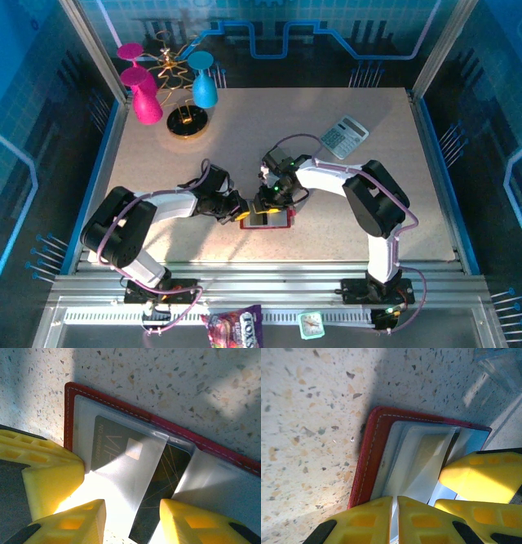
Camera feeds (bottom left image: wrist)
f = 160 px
How big is the gap between the gripper tips and the dark credit card seen at (173, 471)?
[A] 0.03 metres [B] 0.02 metres [C] 0.01 metres [D] 0.07 metres
A

